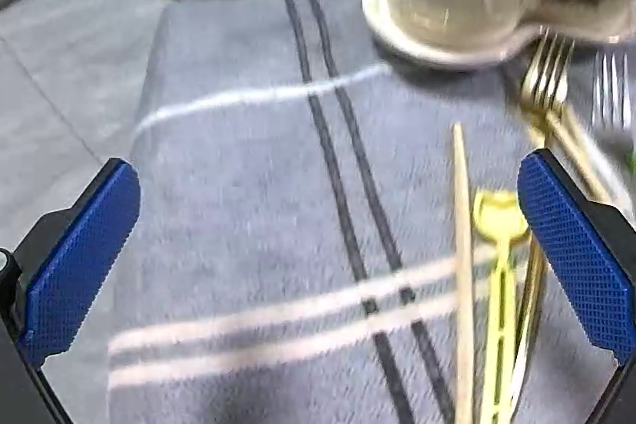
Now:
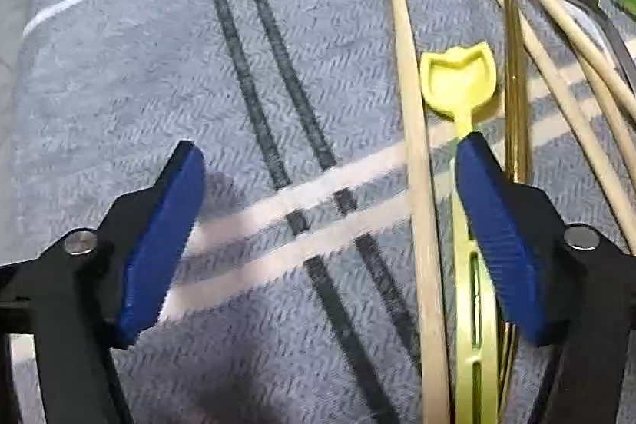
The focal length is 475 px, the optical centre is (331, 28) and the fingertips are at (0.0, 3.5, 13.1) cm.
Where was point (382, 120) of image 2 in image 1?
[440, 239]
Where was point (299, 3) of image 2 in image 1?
[384, 140]
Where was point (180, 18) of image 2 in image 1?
[287, 139]
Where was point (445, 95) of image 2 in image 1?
[490, 225]
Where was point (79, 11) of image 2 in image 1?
[199, 118]
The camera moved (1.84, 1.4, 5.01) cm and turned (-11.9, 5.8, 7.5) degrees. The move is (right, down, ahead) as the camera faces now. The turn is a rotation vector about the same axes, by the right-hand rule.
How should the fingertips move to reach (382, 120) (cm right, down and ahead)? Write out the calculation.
In image 1: (440, 239)
Lens distortion: too large to triangulate
Depth ≈ 14.5 cm
Right of the camera = (x - centre x) × depth / focal length = (382 - 331) × 14.5 / 475 = 1.6 cm
Down from the camera = (y - centre y) × depth / focal length = (120 - 28) × 14.5 / 475 = 2.8 cm
Offset = (right, down, depth) - fingertips = (1.6, 2.8, 14.5) - (0.0, 3.5, 13.1) = (1.6, -0.7, 1.4) cm
Would closing now pinch that exact spot? no
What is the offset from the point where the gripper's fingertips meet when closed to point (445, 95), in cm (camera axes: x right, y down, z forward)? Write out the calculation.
In image 1: (490, 225)
Lens distortion: too large to triangulate
Depth ≈ 14.8 cm
Right of the camera = (x - centre x) × depth / focal length = (445 - 331) × 14.8 / 475 = 3.6 cm
Down from the camera = (y - centre y) × depth / focal length = (95 - 28) × 14.8 / 475 = 2.1 cm
Offset = (right, down, depth) - fingertips = (3.6, 2.1, 14.8) - (0.0, 3.5, 13.1) = (3.6, -1.4, 1.7) cm
Would closing now pinch that exact spot? no
